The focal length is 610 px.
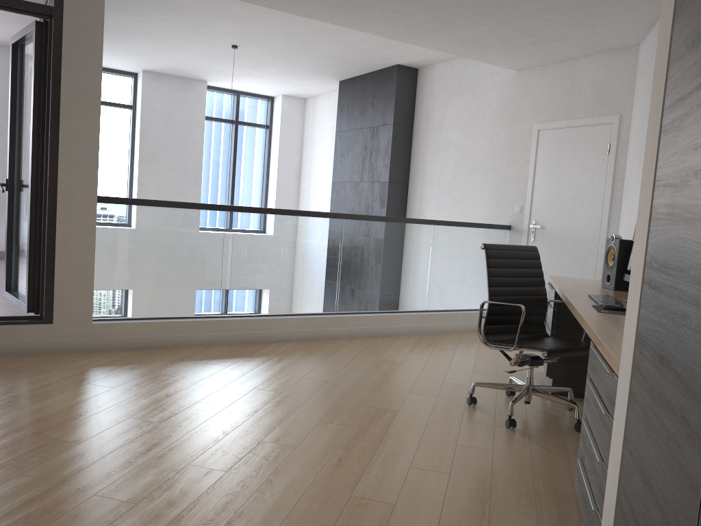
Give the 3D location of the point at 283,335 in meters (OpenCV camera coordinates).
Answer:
(-0.56, 0.61, 5.05)

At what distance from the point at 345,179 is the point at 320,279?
366cm

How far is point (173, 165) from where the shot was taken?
955 centimetres

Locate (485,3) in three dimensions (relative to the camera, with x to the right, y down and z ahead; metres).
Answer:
(0.98, -1.89, 4.41)

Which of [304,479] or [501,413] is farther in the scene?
[501,413]

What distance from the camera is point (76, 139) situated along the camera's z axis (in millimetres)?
4109

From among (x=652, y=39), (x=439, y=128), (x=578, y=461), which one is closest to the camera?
(x=578, y=461)

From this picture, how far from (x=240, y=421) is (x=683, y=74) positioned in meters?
2.54

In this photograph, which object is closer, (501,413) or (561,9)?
(501,413)

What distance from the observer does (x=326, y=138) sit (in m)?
9.89

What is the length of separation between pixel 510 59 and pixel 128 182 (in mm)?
6345

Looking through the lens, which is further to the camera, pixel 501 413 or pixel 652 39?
pixel 652 39

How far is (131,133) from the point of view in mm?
9530

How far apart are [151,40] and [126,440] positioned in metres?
5.93

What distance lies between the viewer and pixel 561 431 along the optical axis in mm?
3361

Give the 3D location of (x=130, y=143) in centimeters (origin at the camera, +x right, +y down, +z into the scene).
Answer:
(-347, -188, 956)

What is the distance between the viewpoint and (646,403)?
1.41m

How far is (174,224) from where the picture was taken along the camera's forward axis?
4600mm

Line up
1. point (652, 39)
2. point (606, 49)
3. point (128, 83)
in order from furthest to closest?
point (128, 83) → point (606, 49) → point (652, 39)

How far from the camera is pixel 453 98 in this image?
7190 millimetres

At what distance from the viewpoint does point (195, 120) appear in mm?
9646

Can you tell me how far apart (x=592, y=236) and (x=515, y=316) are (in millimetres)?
2210

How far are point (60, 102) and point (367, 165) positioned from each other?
4686 millimetres
